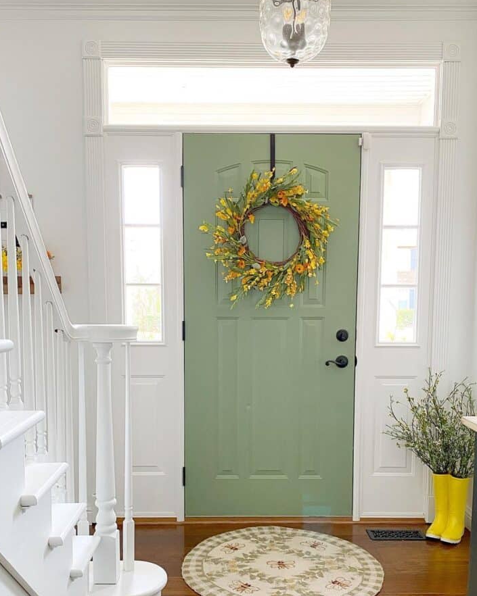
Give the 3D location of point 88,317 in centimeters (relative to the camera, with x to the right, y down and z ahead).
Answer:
(-86, 11, 299)

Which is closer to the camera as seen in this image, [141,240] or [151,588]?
[151,588]

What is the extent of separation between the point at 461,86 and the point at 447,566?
2548 millimetres

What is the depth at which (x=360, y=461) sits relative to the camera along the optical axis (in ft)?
10.1

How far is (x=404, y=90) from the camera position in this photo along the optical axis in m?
3.27

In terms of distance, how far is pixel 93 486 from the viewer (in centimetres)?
312

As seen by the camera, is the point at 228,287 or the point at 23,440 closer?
the point at 23,440

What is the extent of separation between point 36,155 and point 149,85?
0.82 m

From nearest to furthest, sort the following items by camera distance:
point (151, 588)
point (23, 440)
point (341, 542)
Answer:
point (23, 440) < point (151, 588) < point (341, 542)

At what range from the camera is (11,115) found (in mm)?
2921

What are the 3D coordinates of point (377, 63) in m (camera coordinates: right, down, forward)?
(0.78, -1.32, 2.98)

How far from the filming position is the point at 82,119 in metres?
2.93

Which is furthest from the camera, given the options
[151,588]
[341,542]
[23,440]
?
[341,542]

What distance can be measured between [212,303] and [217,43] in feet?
4.77

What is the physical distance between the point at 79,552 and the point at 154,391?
4.46 feet

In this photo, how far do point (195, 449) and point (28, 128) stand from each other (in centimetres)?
206

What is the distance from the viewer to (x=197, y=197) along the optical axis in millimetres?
2998

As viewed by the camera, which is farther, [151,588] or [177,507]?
[177,507]

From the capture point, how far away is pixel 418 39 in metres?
2.95

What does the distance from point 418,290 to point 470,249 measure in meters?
0.37

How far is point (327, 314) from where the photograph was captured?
120 inches

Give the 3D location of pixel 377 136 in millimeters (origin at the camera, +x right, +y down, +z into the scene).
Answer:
(788, -920, 3002)

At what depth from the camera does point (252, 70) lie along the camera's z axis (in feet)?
10.0
